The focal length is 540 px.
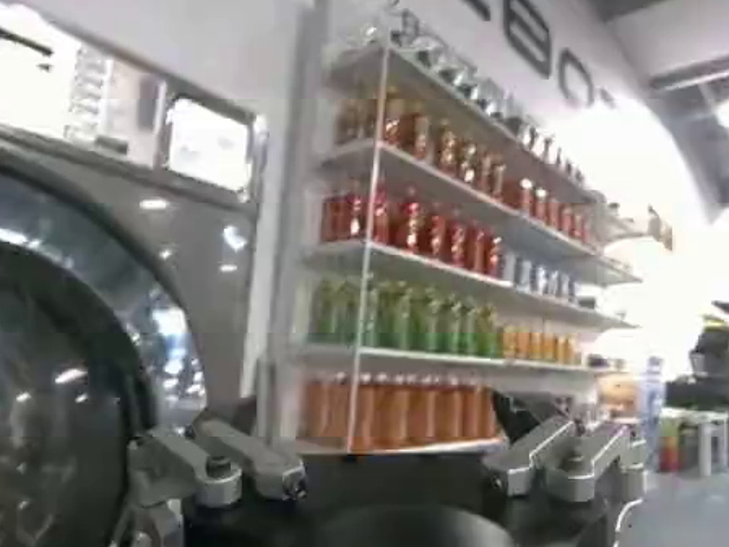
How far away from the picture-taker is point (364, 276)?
1.58m

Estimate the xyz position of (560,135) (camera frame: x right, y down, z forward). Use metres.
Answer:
(1.247, -0.876, 3.445)

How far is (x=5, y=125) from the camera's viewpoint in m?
0.49

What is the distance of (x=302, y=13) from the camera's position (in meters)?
1.90

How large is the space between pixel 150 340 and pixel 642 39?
4.89 m

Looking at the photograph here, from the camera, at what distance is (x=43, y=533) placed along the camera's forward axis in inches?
20.15

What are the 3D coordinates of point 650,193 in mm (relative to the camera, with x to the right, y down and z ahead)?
(2500, -695, 4743)

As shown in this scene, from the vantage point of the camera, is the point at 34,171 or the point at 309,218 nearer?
the point at 34,171

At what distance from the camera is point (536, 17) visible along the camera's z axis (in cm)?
331.5

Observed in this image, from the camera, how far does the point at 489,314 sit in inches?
83.90

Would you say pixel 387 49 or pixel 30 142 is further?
pixel 387 49

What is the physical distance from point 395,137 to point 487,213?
0.58 meters

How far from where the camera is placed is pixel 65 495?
1.740 ft

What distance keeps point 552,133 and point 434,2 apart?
4.142 ft

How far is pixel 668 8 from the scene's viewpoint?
13.074 ft

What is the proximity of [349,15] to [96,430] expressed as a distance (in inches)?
65.59

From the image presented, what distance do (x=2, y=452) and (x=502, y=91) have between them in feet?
9.50

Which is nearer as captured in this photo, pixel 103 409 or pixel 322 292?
pixel 103 409

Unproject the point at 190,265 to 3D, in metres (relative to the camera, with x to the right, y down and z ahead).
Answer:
(-0.206, -0.009, 0.632)

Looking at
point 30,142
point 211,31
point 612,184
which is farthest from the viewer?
point 612,184

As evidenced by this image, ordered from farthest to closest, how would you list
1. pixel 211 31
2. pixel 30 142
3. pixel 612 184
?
pixel 612 184 > pixel 211 31 > pixel 30 142

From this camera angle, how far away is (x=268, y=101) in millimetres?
1766

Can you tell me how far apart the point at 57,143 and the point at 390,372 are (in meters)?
1.42
